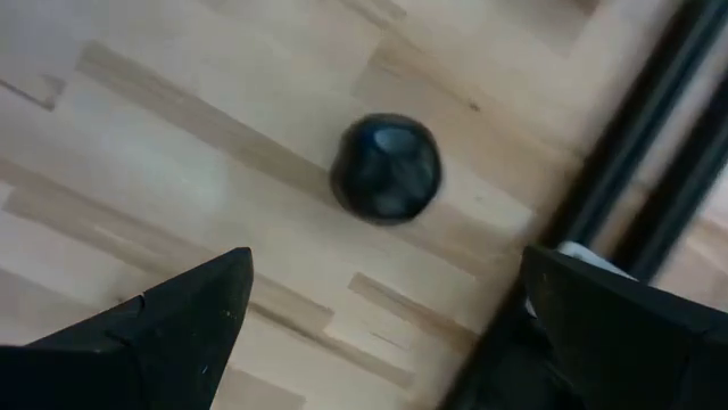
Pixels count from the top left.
The picture puts the small dark round fruit at (387,167) at a depth of 6.8 inches.
Seen from the camera, the surface at (196,162) lies at a depth of 8.0 inches.
Measured from the camera, the surface at (654,347) is 2.5 inches away.
The distance from the surface at (544,30) to the small dark round fruit at (387,167) is 5.4 inches.
Along the camera's viewing axis, the surface at (557,215) is 9.3 inches out.
The scene depth at the surface at (630,84) is 9.1 inches.
The distance from the surface at (630,84) to the surface at (292,268) is 9.4 inches.
